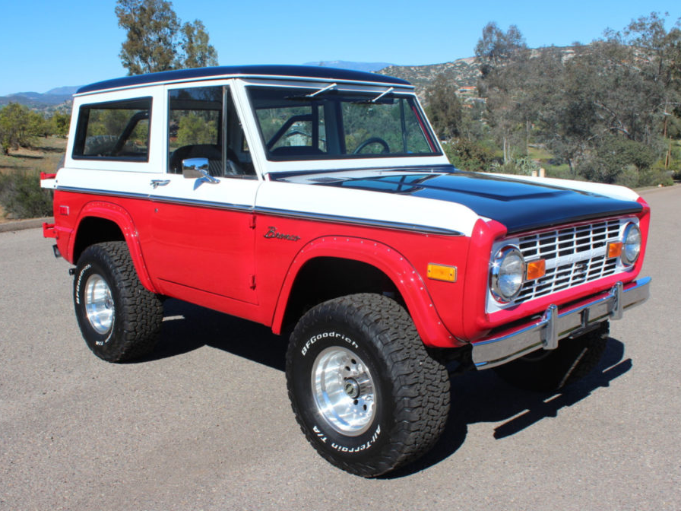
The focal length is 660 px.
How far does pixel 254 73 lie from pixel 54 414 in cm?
251

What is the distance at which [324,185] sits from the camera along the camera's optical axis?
3.67 meters

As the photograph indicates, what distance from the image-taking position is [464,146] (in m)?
20.2

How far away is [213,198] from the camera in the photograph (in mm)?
4005

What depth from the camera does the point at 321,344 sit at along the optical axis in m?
3.46

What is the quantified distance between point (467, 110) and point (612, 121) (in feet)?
94.4

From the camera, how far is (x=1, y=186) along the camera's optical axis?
604 inches

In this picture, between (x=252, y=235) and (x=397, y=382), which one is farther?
(x=252, y=235)

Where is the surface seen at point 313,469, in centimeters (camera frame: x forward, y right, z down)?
(347, -14, 113)

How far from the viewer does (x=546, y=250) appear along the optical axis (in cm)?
326

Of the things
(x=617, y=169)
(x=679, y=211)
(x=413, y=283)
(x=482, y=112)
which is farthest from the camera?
(x=482, y=112)

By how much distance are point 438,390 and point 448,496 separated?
52 cm

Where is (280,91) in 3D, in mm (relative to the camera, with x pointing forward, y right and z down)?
(4223, -385, -1056)

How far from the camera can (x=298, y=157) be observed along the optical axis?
165 inches

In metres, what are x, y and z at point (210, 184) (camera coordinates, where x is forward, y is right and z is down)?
(4.09, -0.81, -0.44)

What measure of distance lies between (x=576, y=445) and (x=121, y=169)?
3616 millimetres

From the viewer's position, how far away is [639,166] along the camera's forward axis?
26.1 meters

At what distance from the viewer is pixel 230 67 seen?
4.13 m

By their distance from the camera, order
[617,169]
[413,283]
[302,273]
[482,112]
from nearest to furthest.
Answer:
1. [413,283]
2. [302,273]
3. [617,169]
4. [482,112]

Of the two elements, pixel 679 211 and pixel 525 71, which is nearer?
pixel 679 211

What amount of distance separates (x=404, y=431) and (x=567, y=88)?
1317 inches

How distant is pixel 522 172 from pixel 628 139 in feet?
43.4

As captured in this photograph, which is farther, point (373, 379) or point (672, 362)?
point (672, 362)
